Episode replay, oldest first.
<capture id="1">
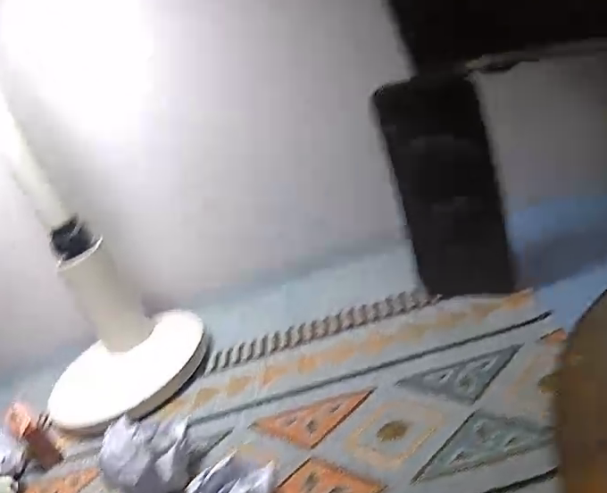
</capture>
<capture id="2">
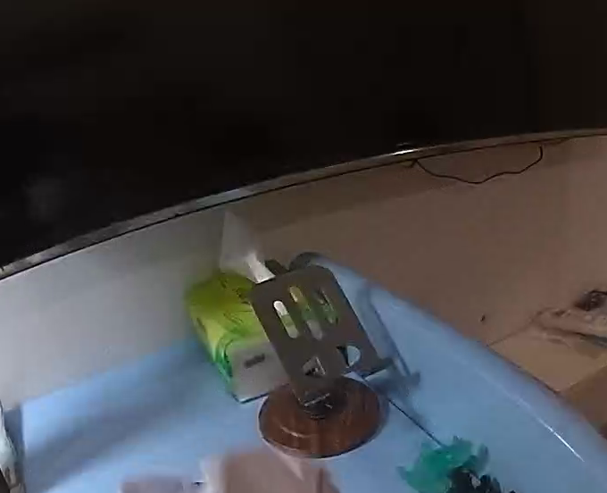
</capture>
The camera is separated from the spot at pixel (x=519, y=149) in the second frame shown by 654 millimeters.
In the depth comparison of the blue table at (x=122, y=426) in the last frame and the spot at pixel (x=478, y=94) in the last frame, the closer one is the blue table at (x=122, y=426) in the last frame.
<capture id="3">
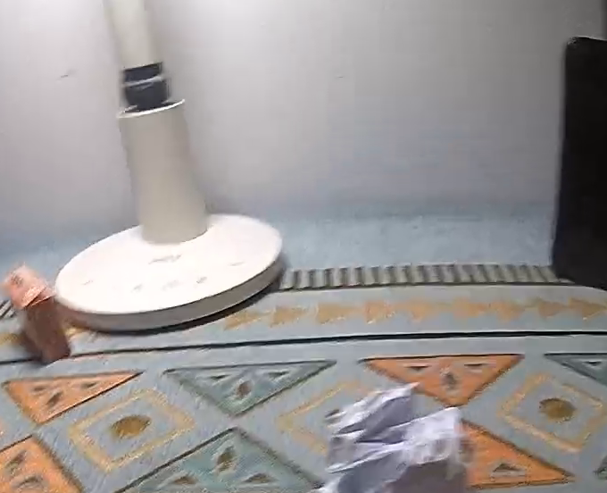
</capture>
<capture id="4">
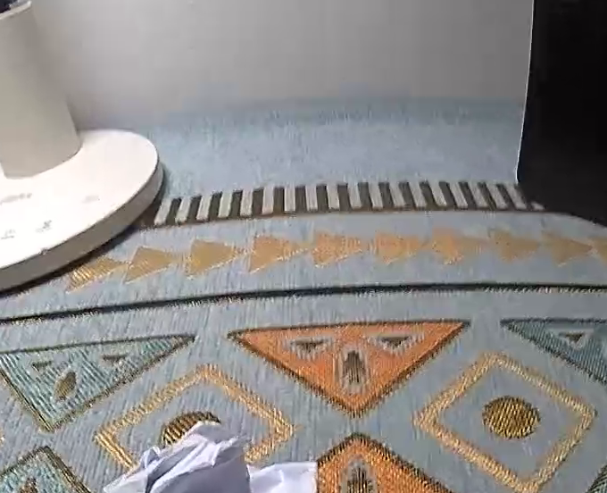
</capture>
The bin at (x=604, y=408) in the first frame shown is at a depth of 195 millimeters.
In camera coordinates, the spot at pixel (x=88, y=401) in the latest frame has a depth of 166 millimeters.
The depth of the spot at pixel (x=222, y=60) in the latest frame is 336 millimeters.
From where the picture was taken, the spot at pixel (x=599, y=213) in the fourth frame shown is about 247 millimeters away.
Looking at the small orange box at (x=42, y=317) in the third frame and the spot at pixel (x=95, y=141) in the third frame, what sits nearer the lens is the small orange box at (x=42, y=317) in the third frame.
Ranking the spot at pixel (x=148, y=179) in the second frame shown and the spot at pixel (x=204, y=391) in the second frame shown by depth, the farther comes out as the spot at pixel (x=204, y=391) in the second frame shown.
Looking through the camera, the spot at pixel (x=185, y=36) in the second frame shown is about 353 millimeters away.
